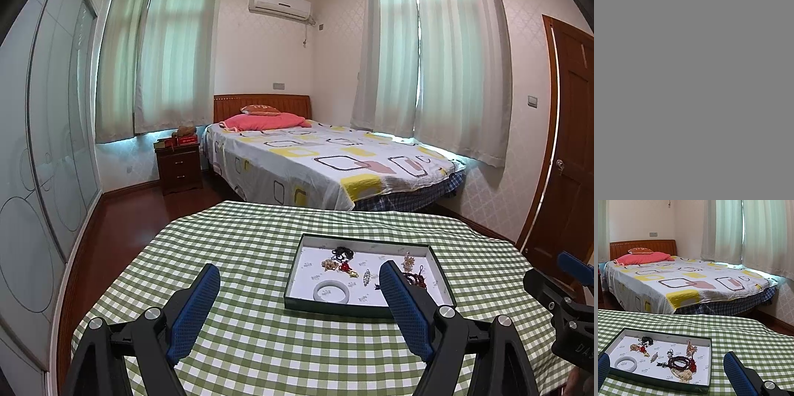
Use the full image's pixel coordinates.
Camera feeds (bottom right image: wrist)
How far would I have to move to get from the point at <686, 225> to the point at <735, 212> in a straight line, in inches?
48 in
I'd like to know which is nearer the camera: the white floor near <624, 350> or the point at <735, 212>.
the white floor near <624, 350>
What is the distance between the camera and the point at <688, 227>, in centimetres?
273 cm
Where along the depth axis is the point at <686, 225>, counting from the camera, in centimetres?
277 cm
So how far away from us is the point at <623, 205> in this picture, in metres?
2.22 m
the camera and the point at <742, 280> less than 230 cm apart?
yes
